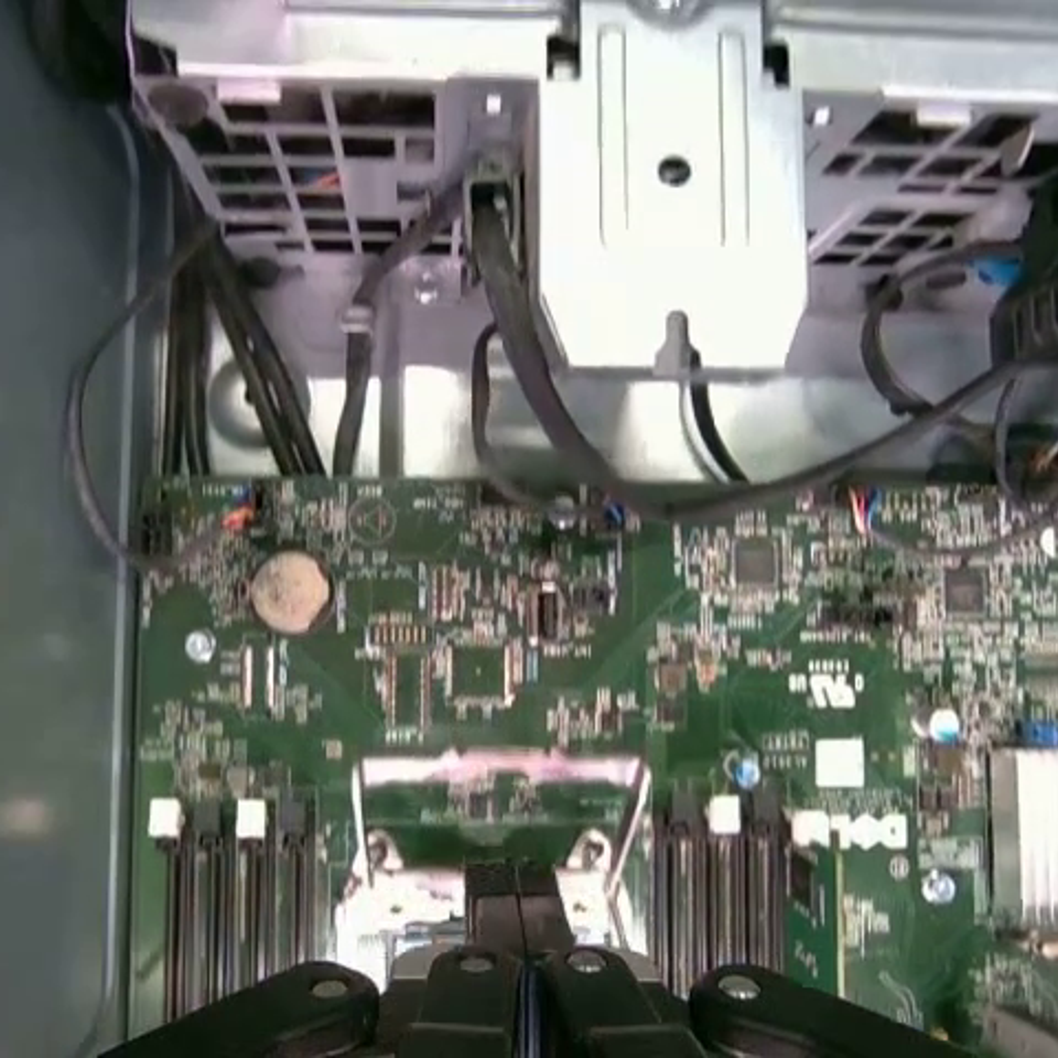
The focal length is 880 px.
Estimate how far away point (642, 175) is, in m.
0.15
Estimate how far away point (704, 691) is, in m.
0.23
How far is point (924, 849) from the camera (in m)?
0.23
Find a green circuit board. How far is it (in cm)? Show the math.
Position in the image: (787, 671)
Edge pixels: (137, 751), (987, 775)
Apparent size = √((987 - 137)² + (775 - 751)²) = 850 px
True size ≈ 22.6 cm
Depth = focal length × true size / apparent size = 880 × 22.6 / 850 = 23.4 cm
